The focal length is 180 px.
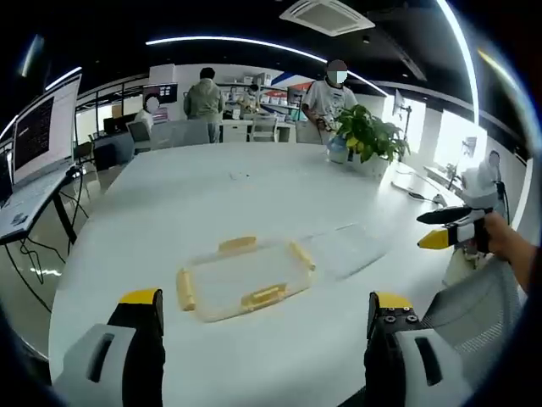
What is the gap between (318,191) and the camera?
0.54 meters

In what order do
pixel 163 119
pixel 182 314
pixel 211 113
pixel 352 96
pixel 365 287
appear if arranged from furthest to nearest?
1. pixel 163 119
2. pixel 211 113
3. pixel 352 96
4. pixel 365 287
5. pixel 182 314

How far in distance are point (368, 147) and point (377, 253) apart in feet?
1.86

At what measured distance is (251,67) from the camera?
4410 mm

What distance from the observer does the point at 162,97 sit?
8.034 ft

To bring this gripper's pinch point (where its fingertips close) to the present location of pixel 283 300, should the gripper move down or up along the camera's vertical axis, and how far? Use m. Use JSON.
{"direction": "down", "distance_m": 0.074}

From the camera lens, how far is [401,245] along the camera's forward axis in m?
0.34

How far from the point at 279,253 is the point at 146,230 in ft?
0.90

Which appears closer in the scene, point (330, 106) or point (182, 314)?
point (182, 314)

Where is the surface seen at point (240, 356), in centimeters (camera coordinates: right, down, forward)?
(-3.1, 16.4, 14.9)

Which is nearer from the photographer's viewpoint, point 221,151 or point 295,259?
point 295,259

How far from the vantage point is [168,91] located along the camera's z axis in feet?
8.15

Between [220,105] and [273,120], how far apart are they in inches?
47.17

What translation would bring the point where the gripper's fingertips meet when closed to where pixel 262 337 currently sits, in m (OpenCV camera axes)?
(-0.005, 0.100, 0.050)

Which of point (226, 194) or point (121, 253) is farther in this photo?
point (226, 194)

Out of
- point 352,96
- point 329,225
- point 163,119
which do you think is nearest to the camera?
point 329,225

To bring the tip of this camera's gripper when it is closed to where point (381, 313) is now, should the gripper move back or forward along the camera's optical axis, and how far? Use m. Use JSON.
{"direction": "back", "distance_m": 0.055}

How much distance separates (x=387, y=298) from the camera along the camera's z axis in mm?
82

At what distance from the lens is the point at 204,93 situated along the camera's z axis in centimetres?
200.3

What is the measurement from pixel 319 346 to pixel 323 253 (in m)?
0.17

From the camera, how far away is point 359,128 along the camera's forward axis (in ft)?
2.20

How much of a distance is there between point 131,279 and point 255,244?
0.741 feet

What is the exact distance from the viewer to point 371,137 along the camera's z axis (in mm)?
651

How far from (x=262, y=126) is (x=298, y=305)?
11.110 feet

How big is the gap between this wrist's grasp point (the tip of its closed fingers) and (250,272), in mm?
145

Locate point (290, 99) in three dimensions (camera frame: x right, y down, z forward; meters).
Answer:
(0.695, -3.383, 4.747)

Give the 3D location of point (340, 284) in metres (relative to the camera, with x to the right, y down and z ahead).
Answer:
(0.114, 0.117, 0.249)
